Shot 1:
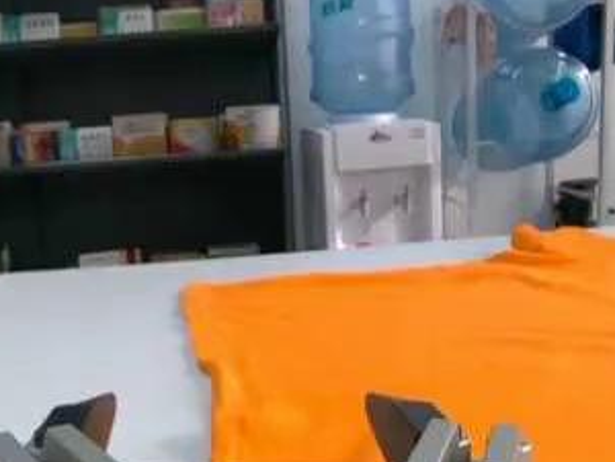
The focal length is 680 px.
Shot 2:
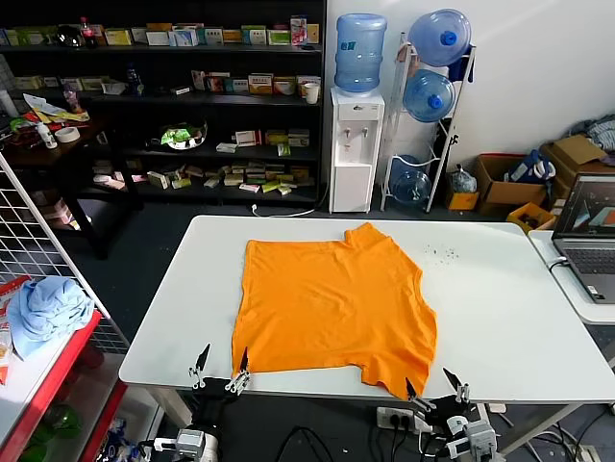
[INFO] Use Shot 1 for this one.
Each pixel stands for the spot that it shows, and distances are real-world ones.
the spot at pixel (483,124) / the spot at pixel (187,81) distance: 0.80 metres
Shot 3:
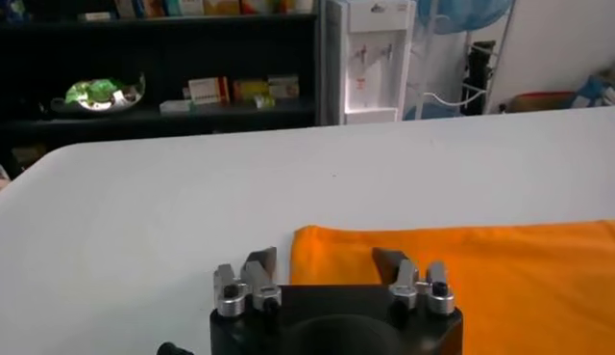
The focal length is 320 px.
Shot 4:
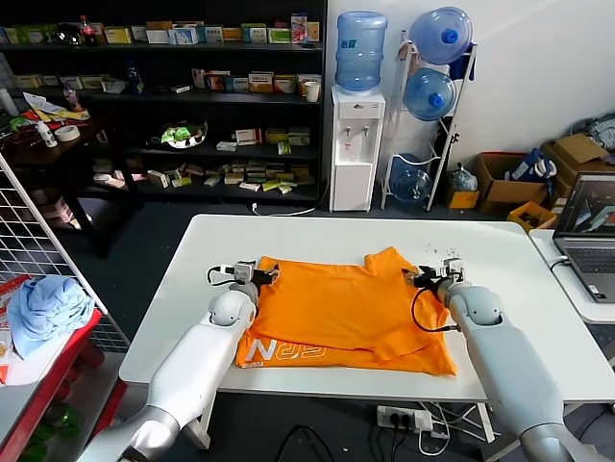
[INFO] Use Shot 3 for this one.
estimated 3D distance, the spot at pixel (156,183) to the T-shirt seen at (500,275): 0.31 metres
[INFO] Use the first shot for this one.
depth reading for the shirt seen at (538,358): 0.45 metres
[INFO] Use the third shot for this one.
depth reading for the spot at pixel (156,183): 0.32 metres
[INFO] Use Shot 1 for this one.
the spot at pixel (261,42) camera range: 1.82 metres
